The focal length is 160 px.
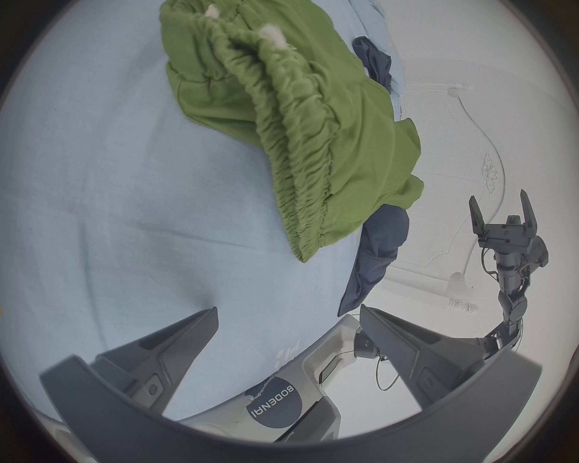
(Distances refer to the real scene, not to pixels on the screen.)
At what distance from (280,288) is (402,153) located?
0.25 meters

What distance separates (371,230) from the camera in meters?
0.29

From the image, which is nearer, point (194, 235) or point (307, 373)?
point (194, 235)

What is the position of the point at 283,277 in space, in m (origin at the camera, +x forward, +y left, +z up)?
(0.140, 0.005, -0.042)

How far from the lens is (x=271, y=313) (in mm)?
136

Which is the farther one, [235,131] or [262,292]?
[262,292]

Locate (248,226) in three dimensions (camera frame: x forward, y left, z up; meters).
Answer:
(0.101, 0.027, 0.004)

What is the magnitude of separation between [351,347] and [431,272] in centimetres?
62.3

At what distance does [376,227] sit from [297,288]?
21.6 centimetres

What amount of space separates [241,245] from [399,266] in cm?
89.7

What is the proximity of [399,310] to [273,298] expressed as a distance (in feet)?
2.88

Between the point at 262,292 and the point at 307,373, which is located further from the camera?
the point at 307,373

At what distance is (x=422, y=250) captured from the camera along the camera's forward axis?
0.65 meters

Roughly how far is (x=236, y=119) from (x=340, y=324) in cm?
44.9

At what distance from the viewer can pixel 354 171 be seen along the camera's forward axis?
4.21 inches

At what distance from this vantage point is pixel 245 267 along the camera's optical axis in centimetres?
10.5

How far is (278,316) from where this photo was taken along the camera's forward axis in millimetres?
145

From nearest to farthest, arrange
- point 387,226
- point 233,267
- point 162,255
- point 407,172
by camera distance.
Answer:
point 162,255 → point 233,267 → point 407,172 → point 387,226

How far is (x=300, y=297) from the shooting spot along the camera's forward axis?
0.17m

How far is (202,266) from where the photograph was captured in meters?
0.08

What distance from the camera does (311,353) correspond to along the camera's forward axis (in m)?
0.24

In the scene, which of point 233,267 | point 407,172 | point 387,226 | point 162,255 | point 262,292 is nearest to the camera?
point 162,255

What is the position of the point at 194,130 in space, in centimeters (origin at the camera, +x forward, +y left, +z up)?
(6.3, 4.8, 5.1)
